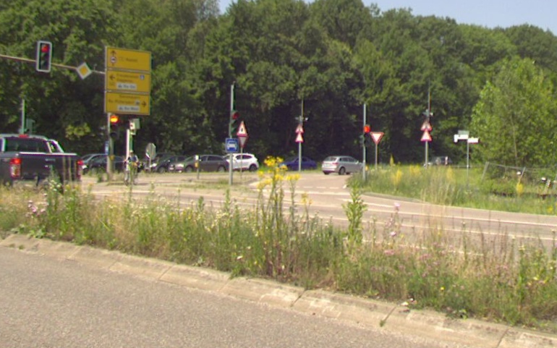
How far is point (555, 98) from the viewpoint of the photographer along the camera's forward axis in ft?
139

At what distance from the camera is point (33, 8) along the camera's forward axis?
214 feet

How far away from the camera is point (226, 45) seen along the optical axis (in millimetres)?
74183

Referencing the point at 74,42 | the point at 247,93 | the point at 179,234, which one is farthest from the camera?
the point at 247,93

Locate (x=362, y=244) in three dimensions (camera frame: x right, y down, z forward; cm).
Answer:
(142, 115, 1209)

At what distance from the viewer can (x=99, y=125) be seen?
68.6 m

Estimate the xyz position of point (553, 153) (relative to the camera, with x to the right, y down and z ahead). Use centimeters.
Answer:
(1535, -111, 3903)

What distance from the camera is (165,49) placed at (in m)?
69.3

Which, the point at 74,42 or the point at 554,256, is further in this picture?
the point at 74,42

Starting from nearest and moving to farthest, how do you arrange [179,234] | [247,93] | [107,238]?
[179,234] → [107,238] → [247,93]

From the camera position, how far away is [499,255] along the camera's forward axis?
1148cm

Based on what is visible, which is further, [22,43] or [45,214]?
[22,43]

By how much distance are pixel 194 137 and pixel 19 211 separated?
223 feet

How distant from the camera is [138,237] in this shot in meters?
8.82

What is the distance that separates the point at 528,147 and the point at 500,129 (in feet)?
5.94

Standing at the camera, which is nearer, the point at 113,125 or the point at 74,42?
the point at 74,42

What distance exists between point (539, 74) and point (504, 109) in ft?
14.6

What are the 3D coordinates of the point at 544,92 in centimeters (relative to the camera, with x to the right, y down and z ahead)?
(1554, -458, 4069)

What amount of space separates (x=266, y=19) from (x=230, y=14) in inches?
166

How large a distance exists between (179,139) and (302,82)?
571 inches

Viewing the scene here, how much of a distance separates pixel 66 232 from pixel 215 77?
63.9 m

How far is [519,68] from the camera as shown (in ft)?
130

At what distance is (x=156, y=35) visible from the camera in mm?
69928
